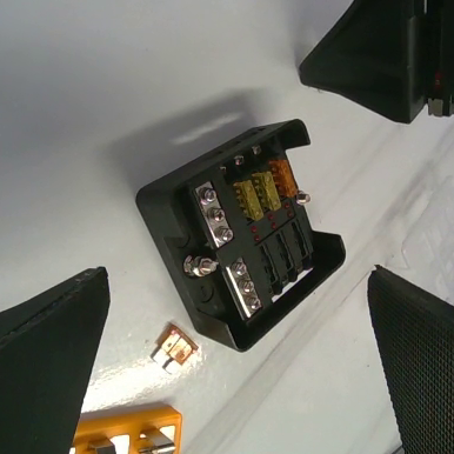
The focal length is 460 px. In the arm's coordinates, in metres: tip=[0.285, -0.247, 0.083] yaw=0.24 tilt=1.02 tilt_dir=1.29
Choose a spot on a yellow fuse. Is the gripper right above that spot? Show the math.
Yellow fuse: pixel (262, 180)
Where the gripper would land: (117, 252)
Gap right in the picture ≈ 0.060 m
Gap up in the picture ≈ 0.033 m
Picture right, in the arm's axes = (cos(yaw), sin(yaw)) = (cos(0.24), sin(0.24)) = (0.971, 0.238)
Picture up, in the arm's axes = (-sin(yaw), cos(yaw)) = (-0.238, 0.971)
Move = gap right × picture right + gap up × picture up = 0.060 × (0.971, 0.238) + 0.033 × (-0.238, 0.971) = (0.050, 0.046) m
New position = tip + move = (0.285, -0.247) + (0.050, 0.046) = (0.335, -0.201) m
Distance to move = √(0.050² + 0.046²) = 0.068 m
Lined up (within 0.02 m)? 0.068 ≥ 0.02, so no
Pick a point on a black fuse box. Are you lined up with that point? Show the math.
Black fuse box: pixel (244, 256)
Where the gripper would land: (117, 252)
Gap right in the picture ≈ 0.053 m
Gap up in the picture ≈ -0.004 m
Picture right, in the arm's axes = (cos(yaw), sin(yaw)) = (cos(0.24), sin(0.24)) = (0.971, 0.238)
Picture up, in the arm's axes = (-sin(yaw), cos(yaw)) = (-0.238, 0.971)
Move = gap right × picture right + gap up × picture up = 0.053 × (0.971, 0.238) + (-0.004) × (-0.238, 0.971) = (0.052, 0.009) m
New position = tip + move = (0.285, -0.247) + (0.052, 0.009) = (0.337, -0.238) m
Distance to move = √(0.052² + 0.009²) = 0.053 m
Lined up (within 0.02 m)? 0.053 ≥ 0.02, so no
